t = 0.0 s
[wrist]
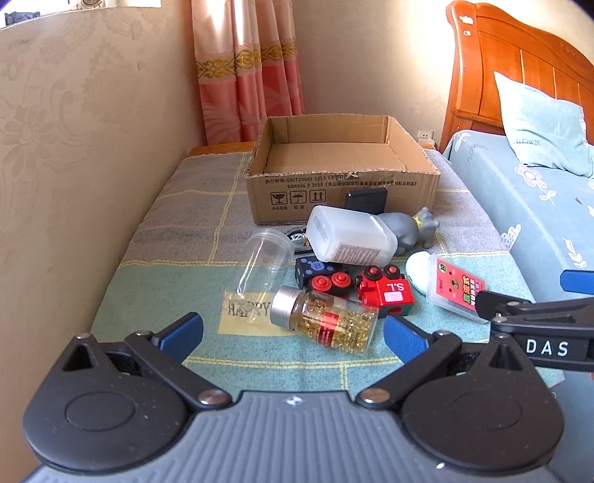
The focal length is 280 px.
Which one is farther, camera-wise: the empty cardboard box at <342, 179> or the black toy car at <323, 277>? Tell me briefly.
That would be the empty cardboard box.

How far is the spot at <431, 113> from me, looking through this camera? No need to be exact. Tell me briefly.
Around 109 cm.

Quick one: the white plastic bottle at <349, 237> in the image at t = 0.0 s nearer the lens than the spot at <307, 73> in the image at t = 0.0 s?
Yes.

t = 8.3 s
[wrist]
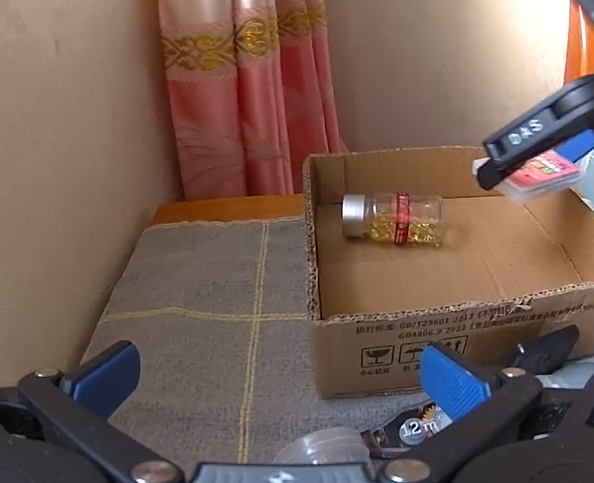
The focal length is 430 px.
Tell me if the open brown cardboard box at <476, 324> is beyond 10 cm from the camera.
Yes.

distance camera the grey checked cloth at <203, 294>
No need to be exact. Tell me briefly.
The depth is 37 cm.

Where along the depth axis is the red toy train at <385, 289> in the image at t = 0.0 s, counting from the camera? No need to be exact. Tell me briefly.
Estimated at 26 cm.

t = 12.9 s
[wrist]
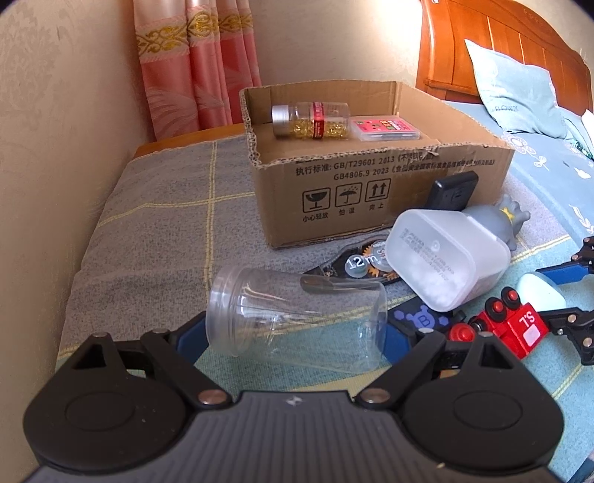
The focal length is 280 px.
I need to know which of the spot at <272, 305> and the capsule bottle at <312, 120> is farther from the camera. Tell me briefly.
It would be the capsule bottle at <312, 120>.

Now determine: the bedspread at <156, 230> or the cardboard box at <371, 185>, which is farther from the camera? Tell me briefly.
The bedspread is more distant.

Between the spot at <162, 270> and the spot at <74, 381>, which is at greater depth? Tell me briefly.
The farther one is the spot at <162, 270>.

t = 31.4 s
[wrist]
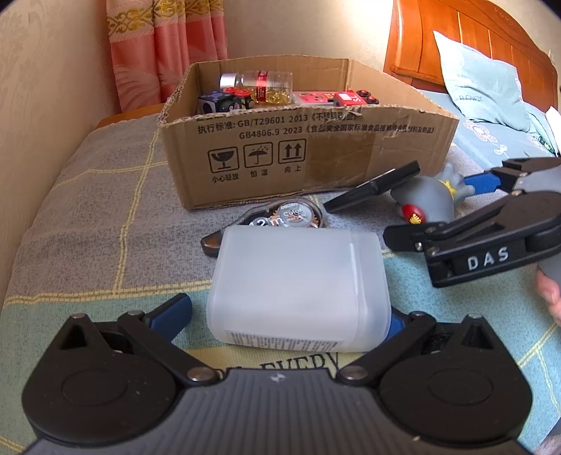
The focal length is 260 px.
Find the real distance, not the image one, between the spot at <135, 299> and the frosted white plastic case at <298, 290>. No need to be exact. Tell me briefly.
I'd say 11 cm.

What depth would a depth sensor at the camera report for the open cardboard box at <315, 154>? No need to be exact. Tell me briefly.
About 18 cm.

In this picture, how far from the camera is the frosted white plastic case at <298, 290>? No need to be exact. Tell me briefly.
It's 12 cm away.

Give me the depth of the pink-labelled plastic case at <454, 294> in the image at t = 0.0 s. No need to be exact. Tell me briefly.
Its depth is about 25 cm.

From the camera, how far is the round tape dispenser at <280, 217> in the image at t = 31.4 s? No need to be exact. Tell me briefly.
I'd say 18 cm.

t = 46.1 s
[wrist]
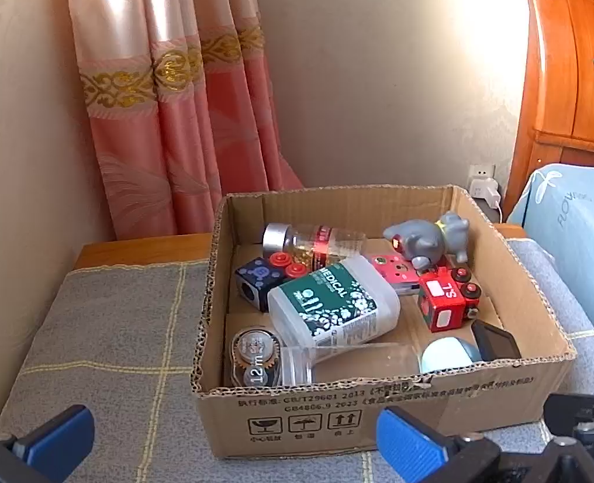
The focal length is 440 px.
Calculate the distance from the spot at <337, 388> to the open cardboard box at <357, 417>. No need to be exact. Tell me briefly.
I get 3 cm.

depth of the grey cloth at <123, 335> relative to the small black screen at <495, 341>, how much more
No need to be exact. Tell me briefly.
Around 5 cm, I think.

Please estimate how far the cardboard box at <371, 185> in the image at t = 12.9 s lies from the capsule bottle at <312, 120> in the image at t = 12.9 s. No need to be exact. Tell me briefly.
They're about 15 cm apart.

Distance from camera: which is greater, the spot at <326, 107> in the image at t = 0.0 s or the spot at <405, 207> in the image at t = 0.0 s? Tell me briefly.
The spot at <326, 107> in the image at t = 0.0 s is farther.

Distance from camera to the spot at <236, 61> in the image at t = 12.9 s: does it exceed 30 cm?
Yes.

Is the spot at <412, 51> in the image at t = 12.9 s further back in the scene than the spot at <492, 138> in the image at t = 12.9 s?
Yes.

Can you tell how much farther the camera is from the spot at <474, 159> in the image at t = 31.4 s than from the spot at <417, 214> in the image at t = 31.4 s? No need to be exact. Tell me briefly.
Depth difference is 40 cm.

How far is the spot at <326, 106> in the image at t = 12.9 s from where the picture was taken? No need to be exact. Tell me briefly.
Close to 31 cm.

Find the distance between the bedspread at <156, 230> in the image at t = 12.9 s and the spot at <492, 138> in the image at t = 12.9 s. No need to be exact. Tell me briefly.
That's roughly 35 cm.

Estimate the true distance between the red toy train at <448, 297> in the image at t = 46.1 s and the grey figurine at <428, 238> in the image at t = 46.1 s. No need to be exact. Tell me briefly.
Around 6 cm.

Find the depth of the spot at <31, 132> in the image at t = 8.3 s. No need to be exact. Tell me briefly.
Around 28 cm.

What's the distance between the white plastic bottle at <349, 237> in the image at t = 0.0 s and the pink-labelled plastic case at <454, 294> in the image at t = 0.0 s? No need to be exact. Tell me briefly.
I'd say 13 cm.

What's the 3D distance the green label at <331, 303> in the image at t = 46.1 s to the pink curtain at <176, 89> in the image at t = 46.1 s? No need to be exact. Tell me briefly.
That's roughly 34 cm.

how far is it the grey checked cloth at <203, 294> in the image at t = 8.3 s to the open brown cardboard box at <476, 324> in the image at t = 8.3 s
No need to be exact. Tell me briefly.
23 cm or so.

